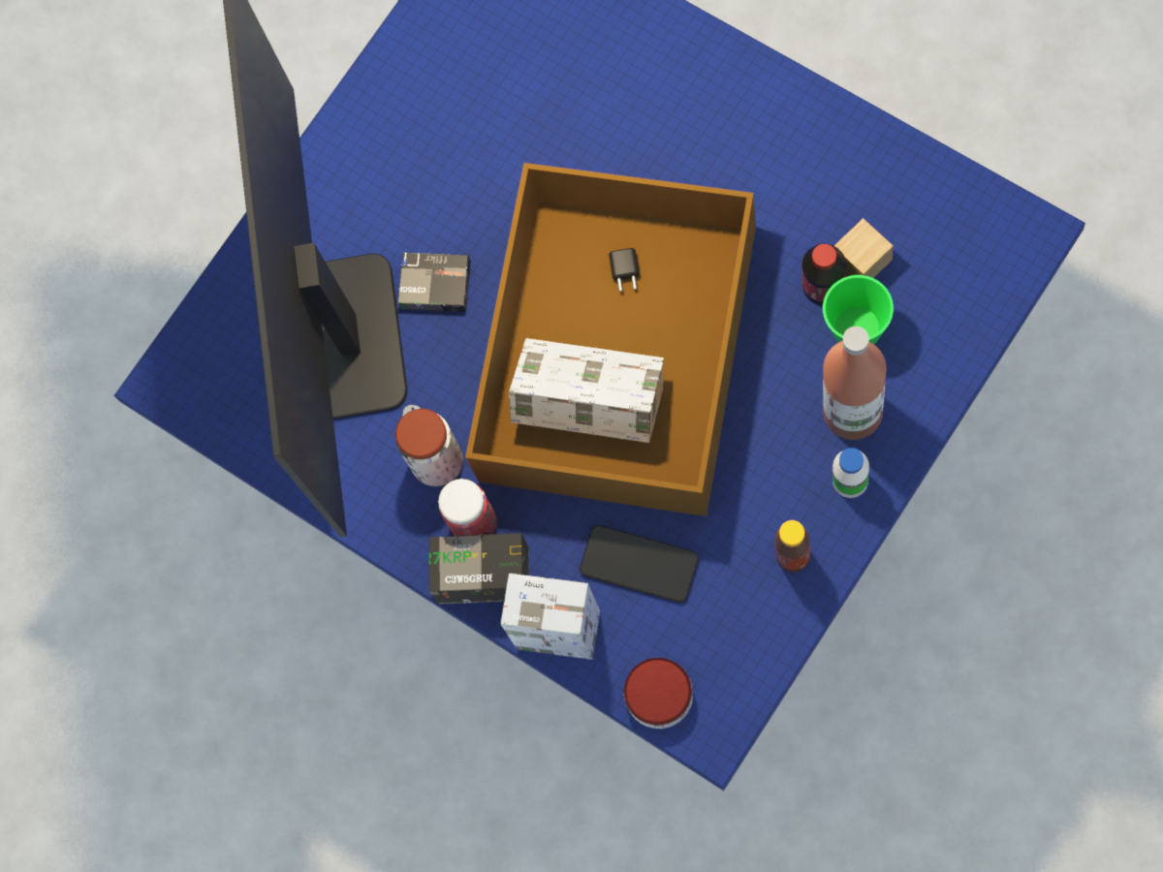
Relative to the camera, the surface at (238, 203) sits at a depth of 3.92 m.
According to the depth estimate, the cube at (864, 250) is 3.07 m from the camera.
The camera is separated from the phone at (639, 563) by 3.03 m.
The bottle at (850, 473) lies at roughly 2.95 m from the camera.
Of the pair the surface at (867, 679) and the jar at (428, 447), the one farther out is the surface at (867, 679).
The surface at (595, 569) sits 3.04 m from the camera.
